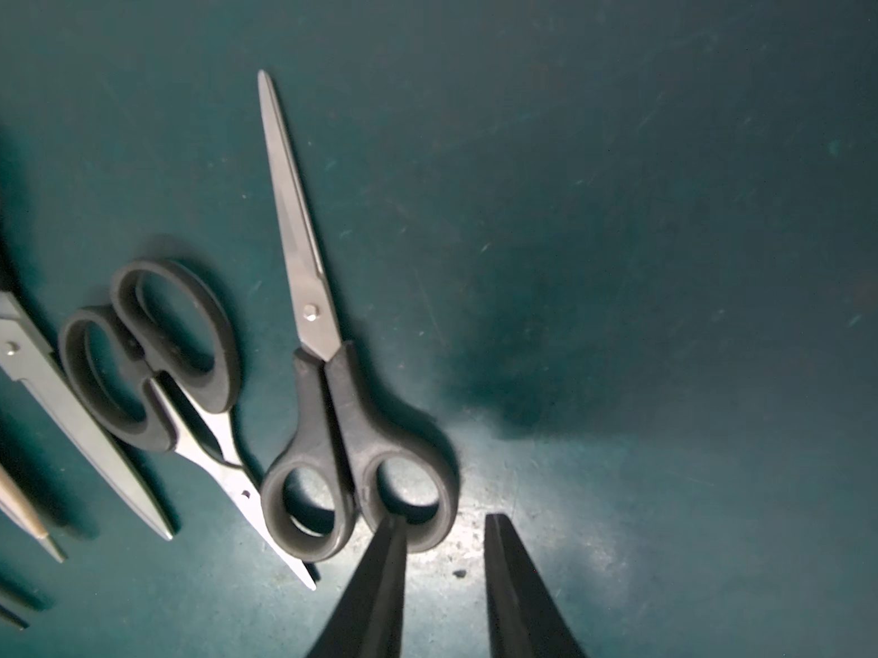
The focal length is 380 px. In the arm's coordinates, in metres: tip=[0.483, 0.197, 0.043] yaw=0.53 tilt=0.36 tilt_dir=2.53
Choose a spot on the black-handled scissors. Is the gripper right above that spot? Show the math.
Black-handled scissors: pixel (373, 441)
Going straight down, the gripper lands at: (430, 544)
Error right in the image ≈ -0.023 m
Error up in the image ≈ 0.015 m
Image right, in the arm's axes = (cos(yaw), sin(yaw)) = (cos(0.53), sin(0.53)) = (0.863, 0.506)
Image up, in the arm's axes = (-sin(yaw), cos(yaw)) = (-0.506, 0.863)
Move = error right * image right + error up * image up = -0.023 * (0.863, 0.506) + 0.015 * (-0.506, 0.863) = (-0.027, 0.001) m
New position = tip + move = (0.483, 0.197) + (-0.027, 0.001) = (0.456, 0.198) m
Distance to move = sqrt((-0.027)^2 + 0.001^2) = 0.027 m
Lined up (within 0.02 m)? 0.027 >= 0.02, so no
